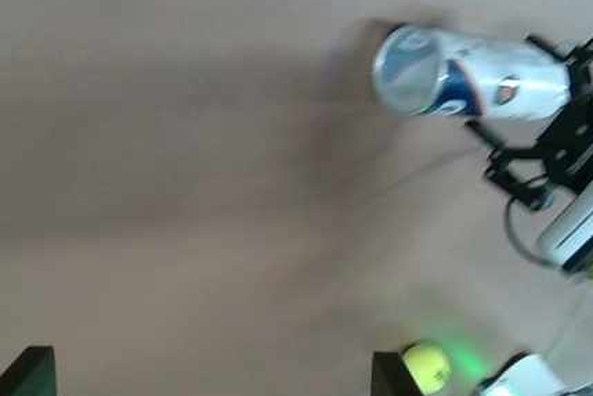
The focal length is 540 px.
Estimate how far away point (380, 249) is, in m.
0.632
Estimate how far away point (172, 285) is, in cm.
49.7
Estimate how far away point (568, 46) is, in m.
0.626
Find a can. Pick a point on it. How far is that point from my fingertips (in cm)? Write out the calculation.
Where the fingertips would meet: at (213, 380), depth ≈ 16.4 cm
Can: at (473, 79), depth ≈ 46.1 cm
Forward = object depth - fingertip depth = 46.1 - 16.4 = 29.7 cm
Right of the fingertips ≈ 20.5 cm
Down from the fingertips ≈ -14.7 cm
Distance = √(forward² + right² + down²) = √(29.7² + 20.5² + (-14.7)²) = 39.0 cm
